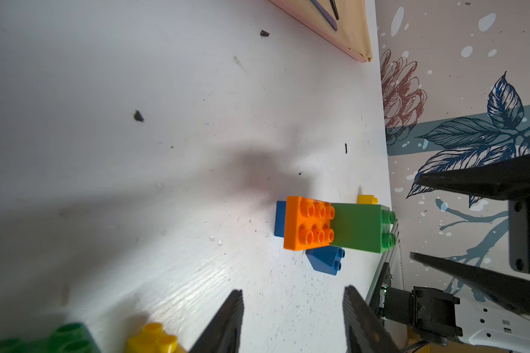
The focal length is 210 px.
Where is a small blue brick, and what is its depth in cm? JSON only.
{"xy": [326, 257], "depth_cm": 23.3}
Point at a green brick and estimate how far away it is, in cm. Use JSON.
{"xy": [360, 223], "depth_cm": 15.0}
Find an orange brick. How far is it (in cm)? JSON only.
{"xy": [309, 214], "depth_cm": 13.3}
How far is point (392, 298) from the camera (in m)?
0.455
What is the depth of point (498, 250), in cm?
60.2
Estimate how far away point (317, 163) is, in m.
0.269
